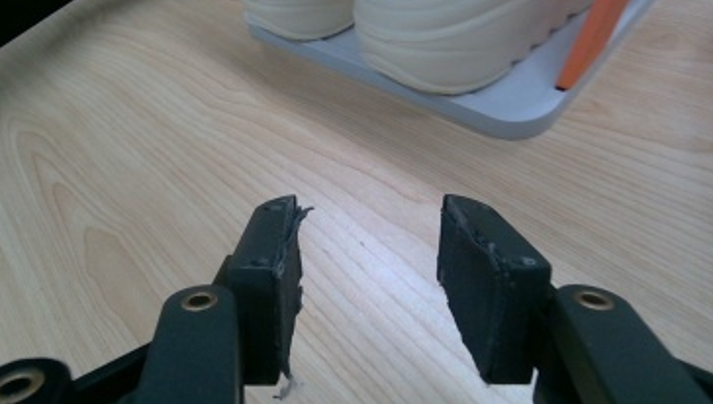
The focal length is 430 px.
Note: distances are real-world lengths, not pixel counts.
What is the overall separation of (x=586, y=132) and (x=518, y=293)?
0.167 metres

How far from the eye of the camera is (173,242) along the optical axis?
225mm

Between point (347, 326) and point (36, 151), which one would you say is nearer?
point (347, 326)

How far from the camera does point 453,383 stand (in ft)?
0.517

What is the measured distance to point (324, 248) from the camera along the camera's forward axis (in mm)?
202

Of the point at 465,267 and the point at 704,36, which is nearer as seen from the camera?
the point at 465,267

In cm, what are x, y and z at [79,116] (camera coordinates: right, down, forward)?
(-21.3, -6.5, 31.5)

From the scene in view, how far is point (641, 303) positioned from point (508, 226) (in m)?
0.110

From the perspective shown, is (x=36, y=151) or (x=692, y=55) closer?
(x=692, y=55)

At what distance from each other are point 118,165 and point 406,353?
0.221 meters

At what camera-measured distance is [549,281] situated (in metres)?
0.073

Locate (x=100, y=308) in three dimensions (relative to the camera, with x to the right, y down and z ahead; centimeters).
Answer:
(-13.1, 5.5, 21.0)

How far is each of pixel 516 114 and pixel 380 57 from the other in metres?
0.072

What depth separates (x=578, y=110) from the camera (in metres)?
0.218

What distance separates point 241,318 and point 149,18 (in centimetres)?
39.9

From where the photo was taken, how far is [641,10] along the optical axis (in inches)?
9.42

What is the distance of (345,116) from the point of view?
25.1cm

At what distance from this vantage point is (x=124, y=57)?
1.147 ft

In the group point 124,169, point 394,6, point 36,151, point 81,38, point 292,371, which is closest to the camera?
point 292,371

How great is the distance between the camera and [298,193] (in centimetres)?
22.5

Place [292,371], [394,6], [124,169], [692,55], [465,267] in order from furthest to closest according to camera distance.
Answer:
[124,169]
[692,55]
[394,6]
[292,371]
[465,267]

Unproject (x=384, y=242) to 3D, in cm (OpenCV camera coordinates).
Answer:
(1.3, 1.9, 19.8)

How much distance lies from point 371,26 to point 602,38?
110 millimetres
